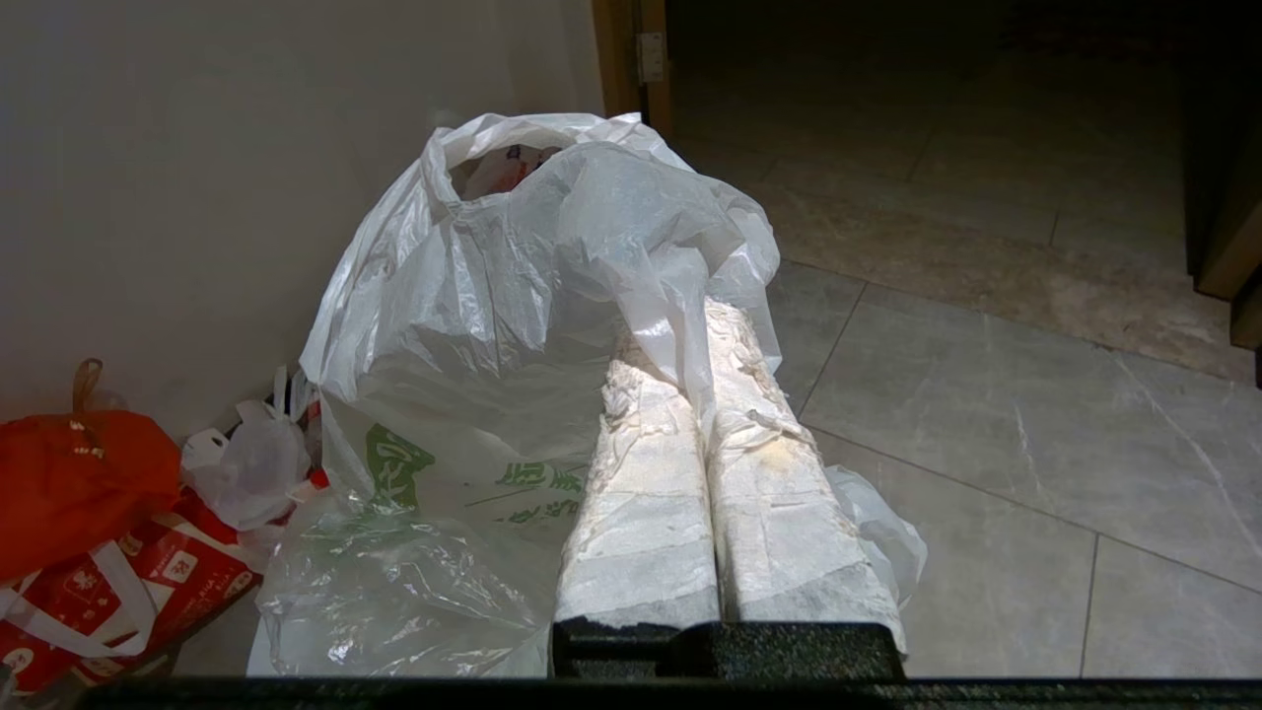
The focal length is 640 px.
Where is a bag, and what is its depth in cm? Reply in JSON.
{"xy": [111, 603], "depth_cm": 70.6}
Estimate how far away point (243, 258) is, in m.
0.956
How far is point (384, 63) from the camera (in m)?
1.054
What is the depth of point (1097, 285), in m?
1.138
